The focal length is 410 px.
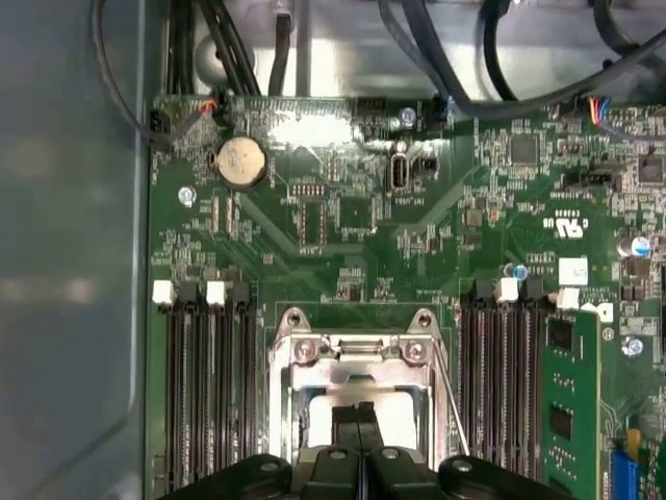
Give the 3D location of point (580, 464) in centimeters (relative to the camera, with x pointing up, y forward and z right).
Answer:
(-7.8, 15.2, 9.3)

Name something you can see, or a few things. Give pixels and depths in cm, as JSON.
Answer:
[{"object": "cpu cover", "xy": [359, 372], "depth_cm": 16.9}, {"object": "green motherboard", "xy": [343, 241], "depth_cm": 17.8}]

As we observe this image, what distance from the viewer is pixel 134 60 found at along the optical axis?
165mm

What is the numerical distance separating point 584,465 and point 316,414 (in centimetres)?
10.1

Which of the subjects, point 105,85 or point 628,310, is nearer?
point 105,85

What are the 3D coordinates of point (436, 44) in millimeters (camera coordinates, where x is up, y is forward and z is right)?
(67, 131, 34)

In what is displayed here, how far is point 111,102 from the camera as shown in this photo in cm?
14.9

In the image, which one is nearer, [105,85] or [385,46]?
[105,85]

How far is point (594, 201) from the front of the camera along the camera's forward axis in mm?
181

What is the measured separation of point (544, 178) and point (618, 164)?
3.4cm

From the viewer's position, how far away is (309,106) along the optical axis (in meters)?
0.18

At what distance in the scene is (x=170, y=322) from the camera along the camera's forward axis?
0.563ft

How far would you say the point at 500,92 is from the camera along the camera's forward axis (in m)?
0.19

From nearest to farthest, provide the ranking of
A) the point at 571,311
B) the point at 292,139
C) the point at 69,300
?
1. the point at 69,300
2. the point at 571,311
3. the point at 292,139

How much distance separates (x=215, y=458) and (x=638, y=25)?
0.917ft

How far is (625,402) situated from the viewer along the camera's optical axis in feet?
0.59

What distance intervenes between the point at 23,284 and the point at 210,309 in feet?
0.23

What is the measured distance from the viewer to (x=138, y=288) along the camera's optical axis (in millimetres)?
169
